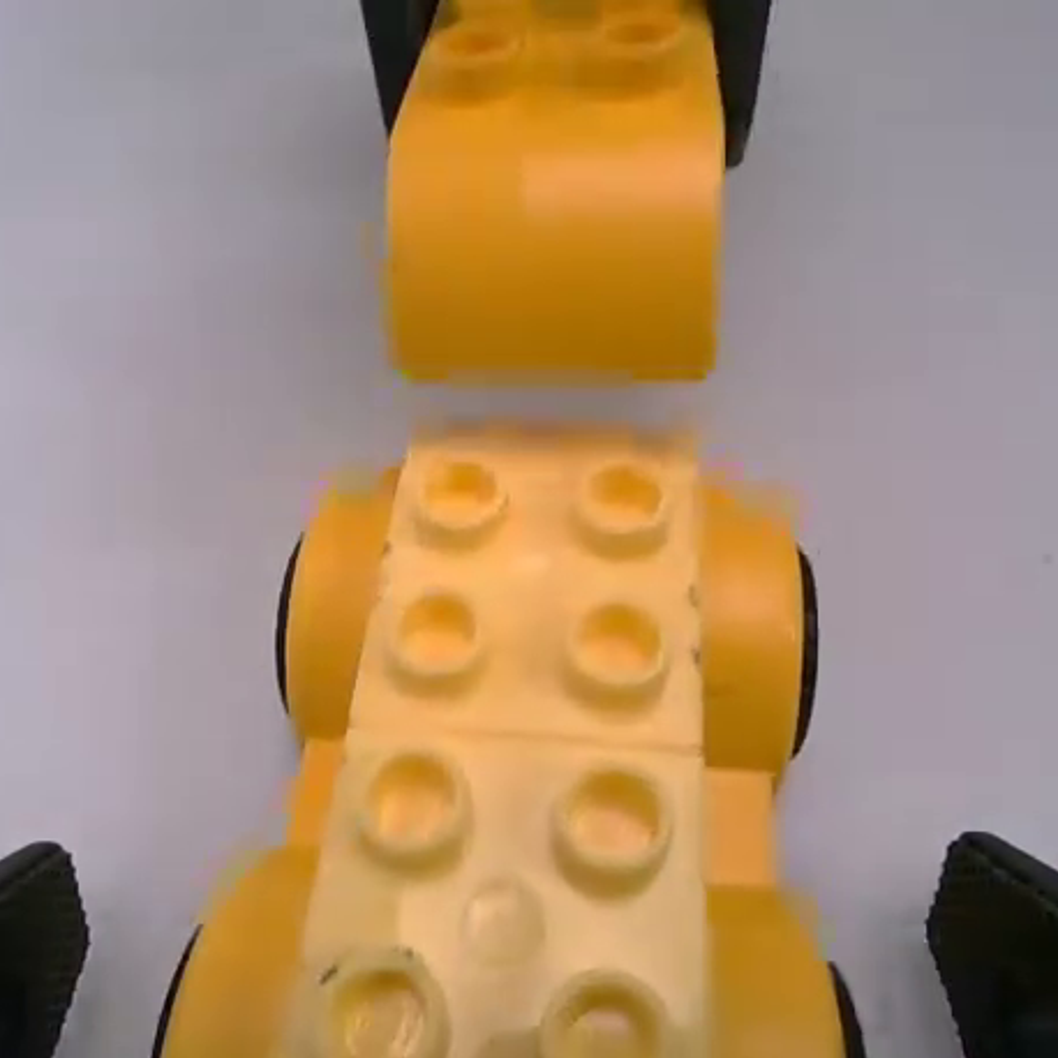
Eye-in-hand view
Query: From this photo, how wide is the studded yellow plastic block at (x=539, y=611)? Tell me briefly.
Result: Best guess: 31 millimeters.
